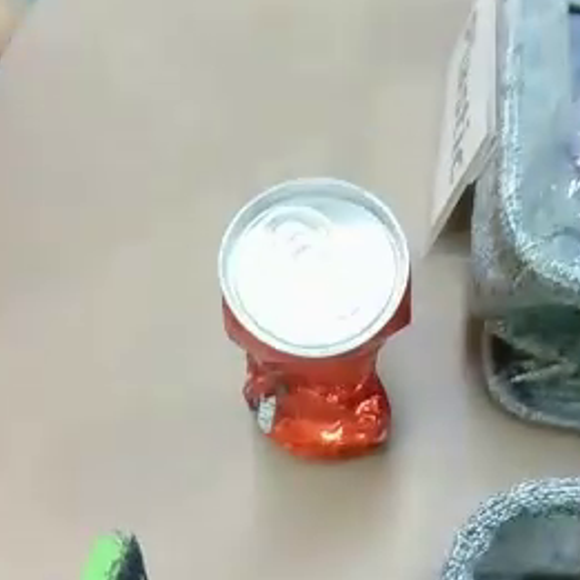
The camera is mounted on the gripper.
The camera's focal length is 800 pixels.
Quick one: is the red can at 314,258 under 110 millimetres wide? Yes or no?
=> yes
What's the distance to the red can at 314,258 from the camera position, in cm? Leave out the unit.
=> 21.7
